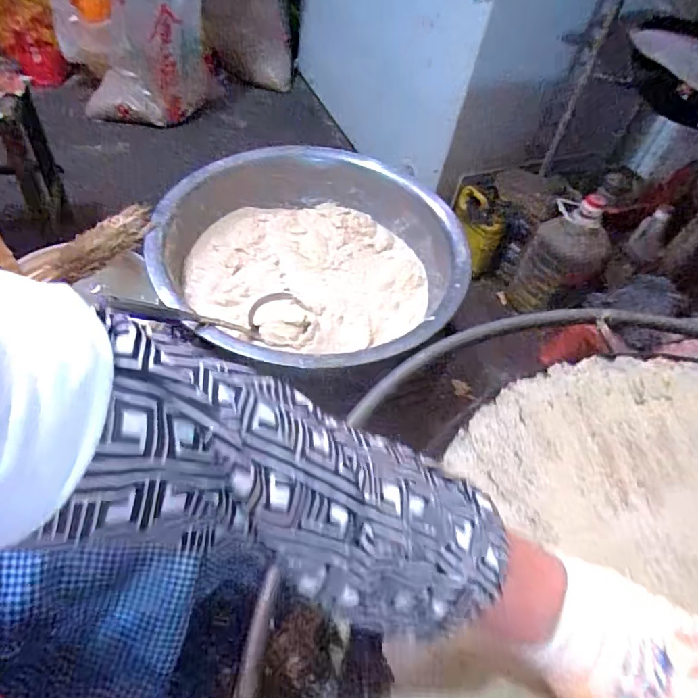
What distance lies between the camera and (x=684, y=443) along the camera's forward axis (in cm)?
50.9

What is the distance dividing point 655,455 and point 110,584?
502mm

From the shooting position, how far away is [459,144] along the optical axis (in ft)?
4.324

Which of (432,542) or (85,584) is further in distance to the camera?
(85,584)

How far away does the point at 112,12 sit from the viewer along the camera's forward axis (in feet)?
5.195

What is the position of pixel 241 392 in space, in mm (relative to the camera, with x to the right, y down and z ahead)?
(-51, 20, 239)

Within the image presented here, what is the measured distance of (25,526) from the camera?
18.2 centimetres

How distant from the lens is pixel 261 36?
1.719 meters

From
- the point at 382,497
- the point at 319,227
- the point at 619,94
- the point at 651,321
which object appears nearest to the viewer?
the point at 382,497

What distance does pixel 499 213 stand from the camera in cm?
123.8

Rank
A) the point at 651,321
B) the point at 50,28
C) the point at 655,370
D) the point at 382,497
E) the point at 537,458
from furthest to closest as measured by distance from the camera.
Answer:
the point at 50,28, the point at 651,321, the point at 655,370, the point at 537,458, the point at 382,497

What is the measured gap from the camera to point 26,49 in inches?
69.38

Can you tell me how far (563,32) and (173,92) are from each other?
1.273m

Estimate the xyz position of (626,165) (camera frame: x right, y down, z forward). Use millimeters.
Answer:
(687, -459, 1268)

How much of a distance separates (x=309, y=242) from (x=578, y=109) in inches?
28.06

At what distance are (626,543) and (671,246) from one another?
0.836m

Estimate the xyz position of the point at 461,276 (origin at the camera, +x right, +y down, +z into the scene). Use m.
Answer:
(0.183, -0.121, 0.836)

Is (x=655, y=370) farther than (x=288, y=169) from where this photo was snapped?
No

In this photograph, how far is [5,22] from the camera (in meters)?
1.736

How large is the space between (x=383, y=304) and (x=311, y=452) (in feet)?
2.149

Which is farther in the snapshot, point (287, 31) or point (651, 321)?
point (287, 31)

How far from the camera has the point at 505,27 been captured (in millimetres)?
1093

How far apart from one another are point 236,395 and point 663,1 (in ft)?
4.141
